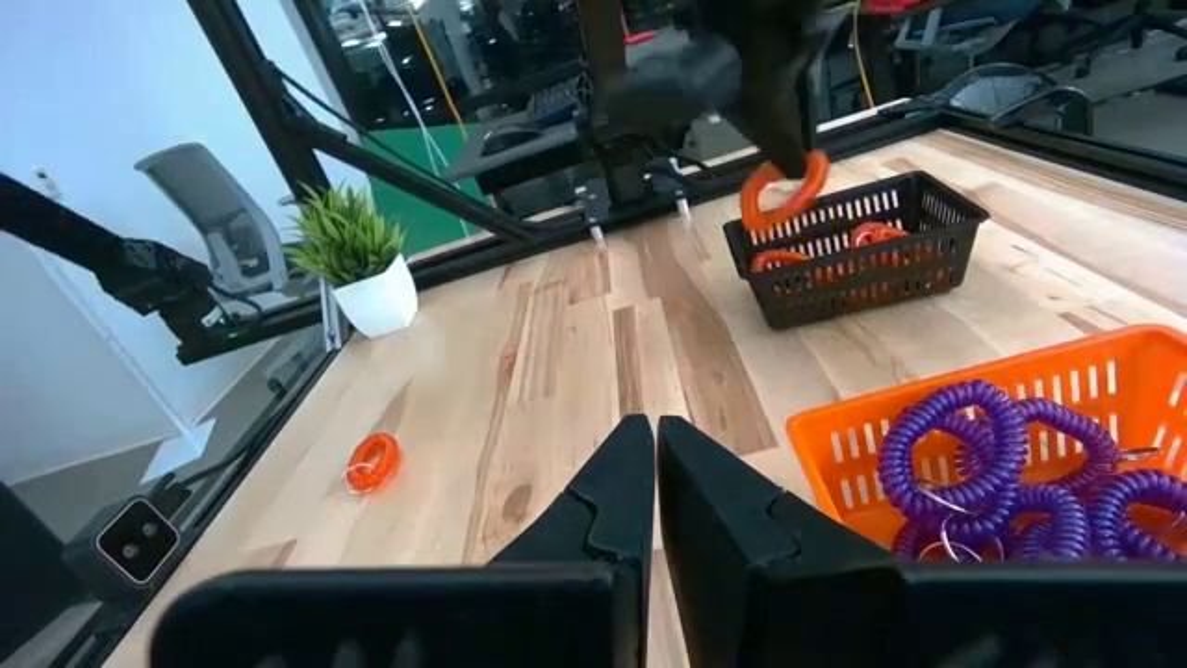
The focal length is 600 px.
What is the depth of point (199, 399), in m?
3.088
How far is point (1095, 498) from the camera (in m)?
0.215
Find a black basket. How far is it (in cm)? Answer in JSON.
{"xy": [855, 279], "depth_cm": 40.0}
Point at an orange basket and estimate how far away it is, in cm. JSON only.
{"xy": [1110, 373], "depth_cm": 24.4}
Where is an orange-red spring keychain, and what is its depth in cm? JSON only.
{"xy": [377, 457], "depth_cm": 44.5}
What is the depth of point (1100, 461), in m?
0.235
